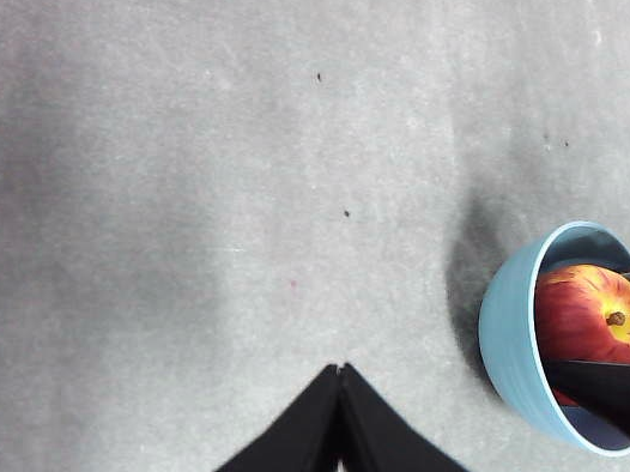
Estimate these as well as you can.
(1) Forward gap along the tool axis between gripper tips and the bowl at pixel (581, 241), in centimetres? Number only.
Solution: 18.1
(2) How distant is the apple at pixel (591, 313) from the gripper fingertips, in centimetres? Number only.
Solution: 18.7
(3) The gripper must shift which way to line up with the bowl at pixel (581, 241), left or right?
Solution: right
